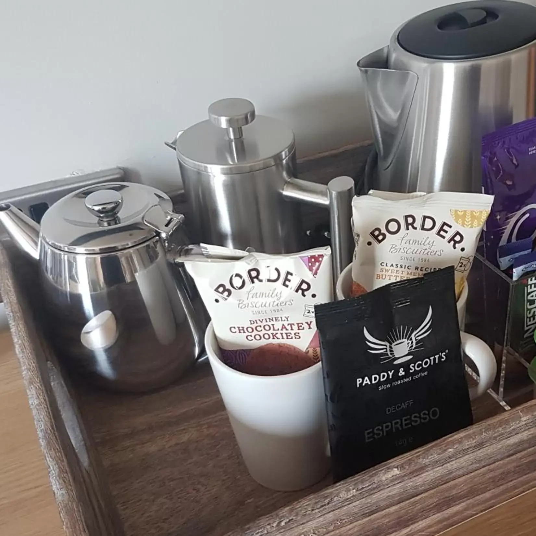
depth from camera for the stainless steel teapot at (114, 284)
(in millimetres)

593 millimetres

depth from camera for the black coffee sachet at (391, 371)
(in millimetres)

535 millimetres

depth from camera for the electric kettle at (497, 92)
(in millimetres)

611 millimetres

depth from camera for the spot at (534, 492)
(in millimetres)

583 millimetres

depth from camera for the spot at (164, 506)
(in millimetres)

580 millimetres

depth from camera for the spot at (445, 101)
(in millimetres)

617 millimetres

